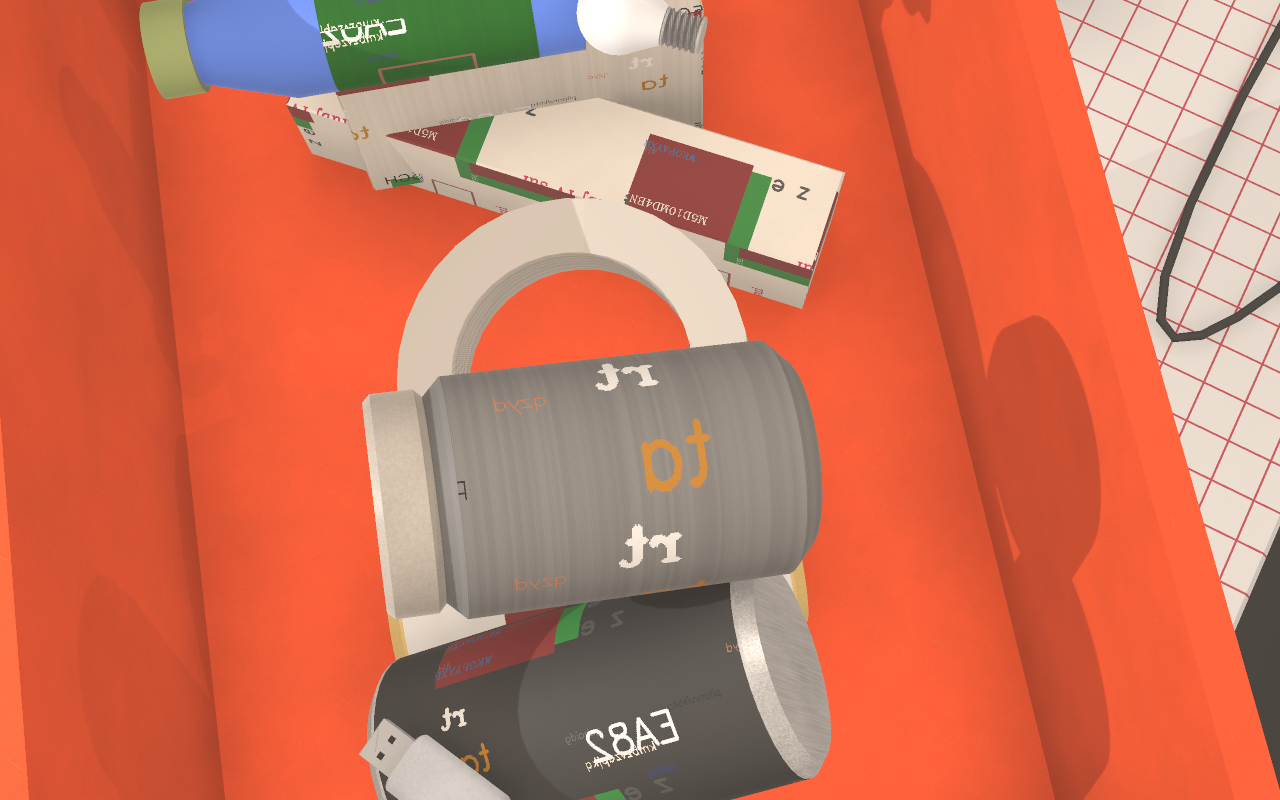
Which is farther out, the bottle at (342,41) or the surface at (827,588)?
The surface at (827,588).

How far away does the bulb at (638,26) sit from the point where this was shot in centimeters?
Approx. 45.2 cm.

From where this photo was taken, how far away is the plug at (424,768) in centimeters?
Approx. 41.5 cm.

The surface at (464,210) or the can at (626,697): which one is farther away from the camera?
The surface at (464,210).

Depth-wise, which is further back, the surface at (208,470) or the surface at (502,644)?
The surface at (208,470).

